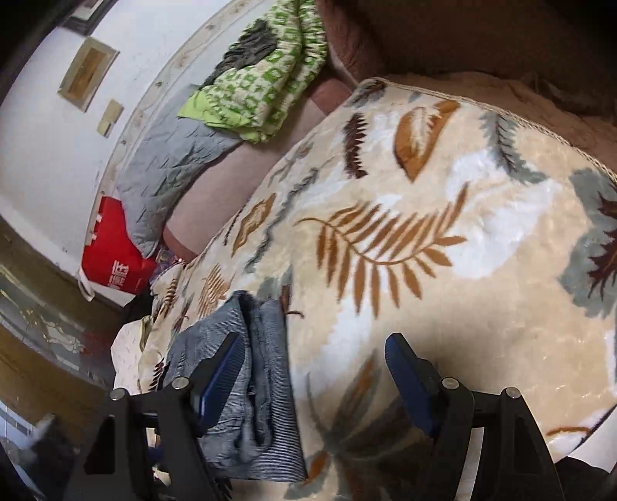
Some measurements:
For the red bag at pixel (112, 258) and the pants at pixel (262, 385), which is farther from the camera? the red bag
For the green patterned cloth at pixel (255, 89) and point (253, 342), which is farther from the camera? the green patterned cloth at pixel (255, 89)
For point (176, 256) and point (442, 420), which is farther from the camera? point (176, 256)
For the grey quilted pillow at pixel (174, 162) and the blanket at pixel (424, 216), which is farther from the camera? the grey quilted pillow
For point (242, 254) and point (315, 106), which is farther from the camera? point (315, 106)
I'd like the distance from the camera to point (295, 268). about 267 mm
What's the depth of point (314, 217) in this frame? about 257 mm
